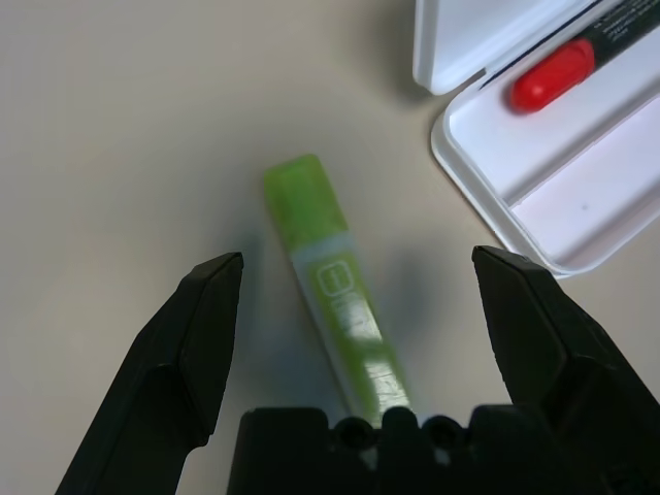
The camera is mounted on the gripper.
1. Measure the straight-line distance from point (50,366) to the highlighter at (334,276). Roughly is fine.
approximately 0.11 m
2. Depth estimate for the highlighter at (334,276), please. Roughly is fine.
approximately 0.16 m
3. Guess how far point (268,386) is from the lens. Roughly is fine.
approximately 0.16 m
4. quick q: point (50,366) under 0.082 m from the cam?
no
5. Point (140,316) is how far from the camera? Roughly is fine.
approximately 0.16 m
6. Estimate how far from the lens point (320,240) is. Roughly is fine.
approximately 0.16 m
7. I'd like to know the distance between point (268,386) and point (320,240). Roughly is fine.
approximately 0.06 m
